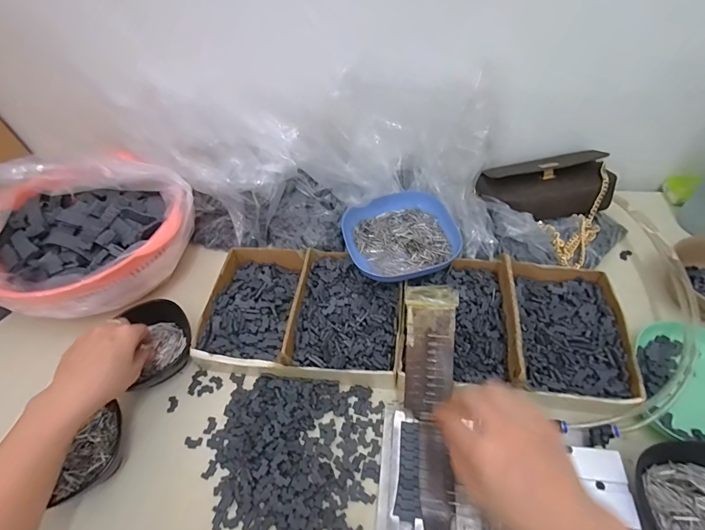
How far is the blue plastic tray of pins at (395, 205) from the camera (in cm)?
52.1
